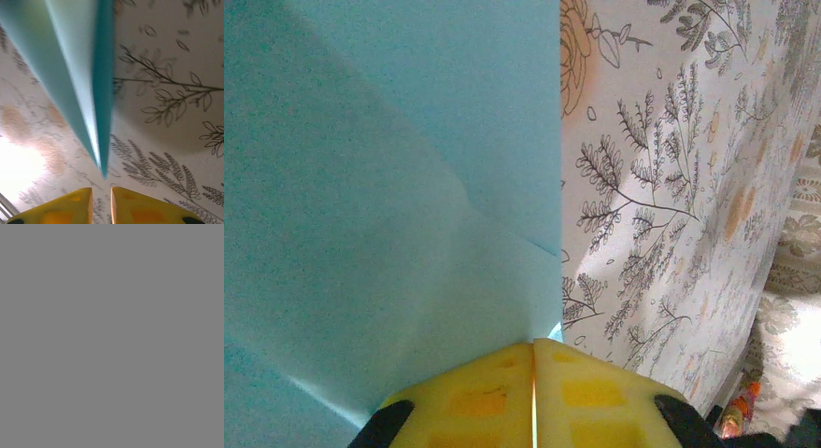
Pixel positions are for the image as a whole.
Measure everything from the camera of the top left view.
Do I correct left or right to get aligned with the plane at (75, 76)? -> Left.
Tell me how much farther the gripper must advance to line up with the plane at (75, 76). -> Roughly 0.032m.
